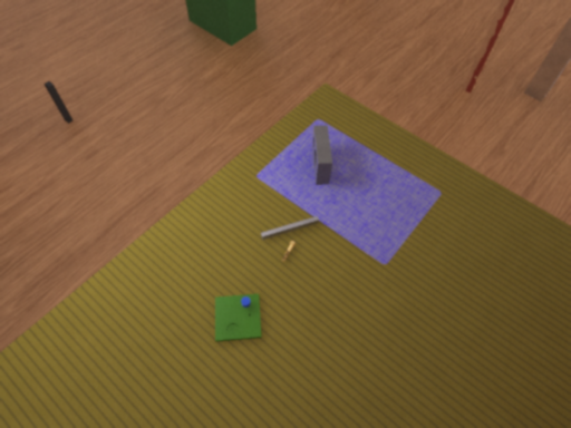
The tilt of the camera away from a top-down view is 32 degrees.
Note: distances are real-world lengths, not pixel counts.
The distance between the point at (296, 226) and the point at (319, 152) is 0.186 m.
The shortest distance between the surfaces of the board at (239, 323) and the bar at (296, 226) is 0.133 m.
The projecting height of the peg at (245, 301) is 0.015 m.
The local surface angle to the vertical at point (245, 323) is 90 degrees.
